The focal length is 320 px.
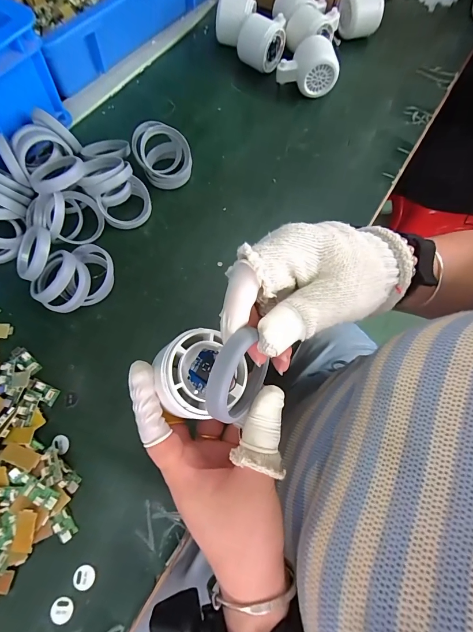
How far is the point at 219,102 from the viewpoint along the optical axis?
47.8 cm

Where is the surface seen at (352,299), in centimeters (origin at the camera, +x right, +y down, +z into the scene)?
(6.9, -1.0, 19.3)

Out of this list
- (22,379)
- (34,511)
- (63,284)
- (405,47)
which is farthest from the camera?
(405,47)

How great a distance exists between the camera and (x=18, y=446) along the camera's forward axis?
289 mm

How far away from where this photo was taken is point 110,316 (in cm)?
34.9

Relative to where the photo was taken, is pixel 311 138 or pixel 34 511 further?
pixel 311 138

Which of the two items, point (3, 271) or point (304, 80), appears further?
point (304, 80)

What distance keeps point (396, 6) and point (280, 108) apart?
1.307 ft

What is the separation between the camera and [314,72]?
1.488ft

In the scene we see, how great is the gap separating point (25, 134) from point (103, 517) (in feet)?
1.295

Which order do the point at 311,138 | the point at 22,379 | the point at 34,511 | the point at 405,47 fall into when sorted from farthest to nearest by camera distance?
1. the point at 405,47
2. the point at 311,138
3. the point at 22,379
4. the point at 34,511

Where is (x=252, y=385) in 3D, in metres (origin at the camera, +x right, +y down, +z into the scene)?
(0.011, 0.047, 0.219)

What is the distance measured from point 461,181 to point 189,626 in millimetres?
859

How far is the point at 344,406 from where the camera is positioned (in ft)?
0.960

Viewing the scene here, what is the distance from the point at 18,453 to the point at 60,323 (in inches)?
4.99

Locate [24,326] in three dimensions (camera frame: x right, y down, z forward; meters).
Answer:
(-0.221, 0.011, 0.335)

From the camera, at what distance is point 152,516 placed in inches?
10.80

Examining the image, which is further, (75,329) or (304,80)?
(304,80)

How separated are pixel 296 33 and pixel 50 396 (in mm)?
597

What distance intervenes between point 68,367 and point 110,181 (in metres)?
0.209

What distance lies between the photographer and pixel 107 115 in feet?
1.504

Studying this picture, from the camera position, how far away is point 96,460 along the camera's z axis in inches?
11.54

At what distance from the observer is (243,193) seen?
1.386ft
